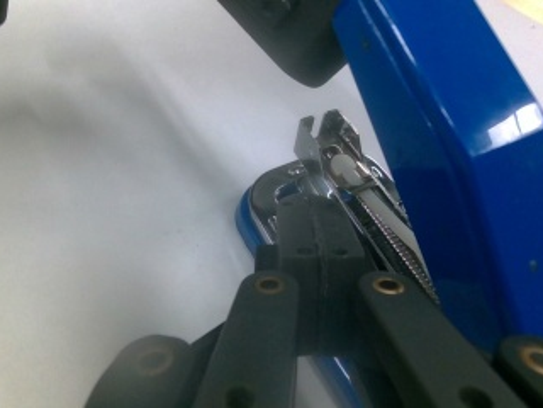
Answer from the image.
Prompt: Given pixel <255, 50> and pixel <192, 138>, return the one farther from the camera.
1) pixel <192, 138> 2) pixel <255, 50>
Response: 2

Prompt: What's the z-distance of pixel <167, 262> from the camera?
1) 2.9 cm 2) 12.6 cm 3) 7.8 cm 4) 4.8 cm
Response: 2

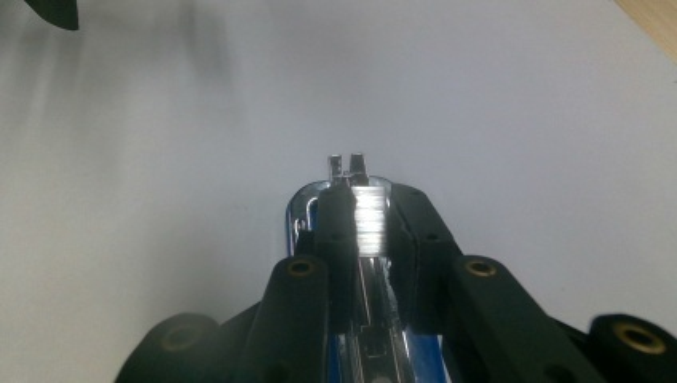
Prompt: Given pixel <128, 99> and pixel <431, 229>, return the one farther from the camera.
1) pixel <431, 229> 2) pixel <128, 99>
Response: 2

Prompt: What's the z-distance of pixel <117, 334> from the camera?
1) 48.9 cm 2) 26.5 cm 3) 7.8 cm 4) 14.3 cm
Response: 4

